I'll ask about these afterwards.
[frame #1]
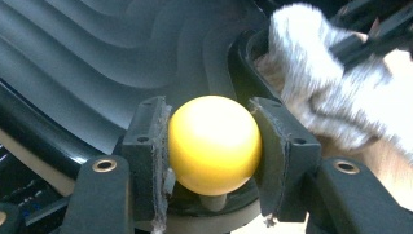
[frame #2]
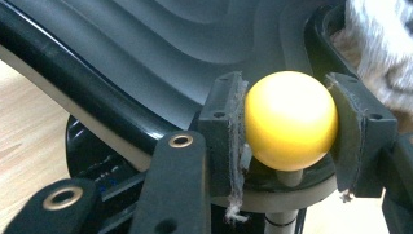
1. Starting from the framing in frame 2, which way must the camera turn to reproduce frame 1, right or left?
right
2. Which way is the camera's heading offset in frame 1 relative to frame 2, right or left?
right
